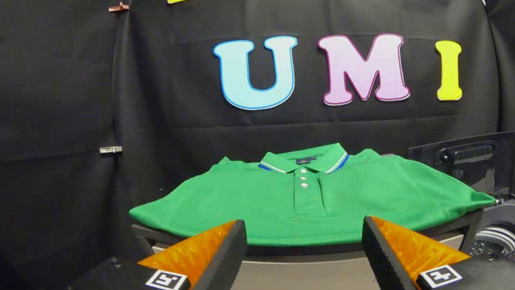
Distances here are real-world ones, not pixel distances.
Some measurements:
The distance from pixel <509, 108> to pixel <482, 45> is 0.384 m.
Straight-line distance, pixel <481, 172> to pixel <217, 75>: 0.978 m.
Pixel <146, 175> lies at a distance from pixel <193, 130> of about 0.327 m.
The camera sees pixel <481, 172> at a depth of 0.426 m.
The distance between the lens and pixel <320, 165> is 0.393 m.
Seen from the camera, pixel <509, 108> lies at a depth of 0.651 m.
